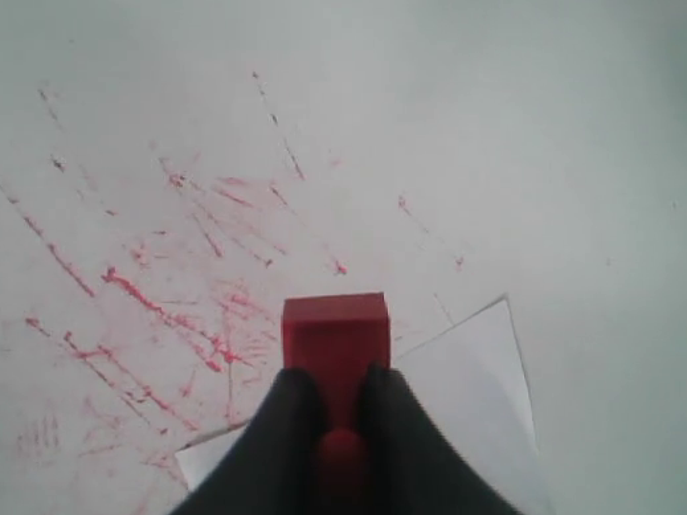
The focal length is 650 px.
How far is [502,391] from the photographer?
0.275m

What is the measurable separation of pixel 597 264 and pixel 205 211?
203 mm

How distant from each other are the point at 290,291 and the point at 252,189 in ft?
0.120

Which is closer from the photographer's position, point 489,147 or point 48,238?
point 48,238

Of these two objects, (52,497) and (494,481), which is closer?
(52,497)

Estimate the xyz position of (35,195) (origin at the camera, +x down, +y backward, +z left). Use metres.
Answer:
(-0.017, -0.175, 0.083)

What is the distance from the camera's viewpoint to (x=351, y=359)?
0.370 feet

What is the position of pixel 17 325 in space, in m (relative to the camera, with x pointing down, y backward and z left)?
(0.018, -0.171, 0.086)

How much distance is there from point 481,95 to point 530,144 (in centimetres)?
3.6

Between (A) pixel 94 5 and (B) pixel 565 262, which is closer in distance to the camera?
(A) pixel 94 5

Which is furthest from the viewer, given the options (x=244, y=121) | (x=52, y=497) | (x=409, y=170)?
(x=409, y=170)

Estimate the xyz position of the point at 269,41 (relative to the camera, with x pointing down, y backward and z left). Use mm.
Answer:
(-74, -222, 25)

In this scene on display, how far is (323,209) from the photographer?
23.0 cm

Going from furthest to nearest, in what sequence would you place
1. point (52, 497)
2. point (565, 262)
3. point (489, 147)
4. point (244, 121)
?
point (565, 262) → point (489, 147) → point (244, 121) → point (52, 497)

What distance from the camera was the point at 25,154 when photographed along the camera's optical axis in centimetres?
17.5

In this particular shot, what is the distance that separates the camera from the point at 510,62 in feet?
0.962

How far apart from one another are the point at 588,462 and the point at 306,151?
0.194 metres

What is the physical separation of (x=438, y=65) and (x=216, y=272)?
131mm

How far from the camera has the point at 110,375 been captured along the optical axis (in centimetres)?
18.4

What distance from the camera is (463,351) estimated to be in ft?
0.867

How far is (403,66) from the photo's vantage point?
0.841 ft

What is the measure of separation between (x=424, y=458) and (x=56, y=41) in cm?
15.8

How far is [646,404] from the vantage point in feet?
1.088
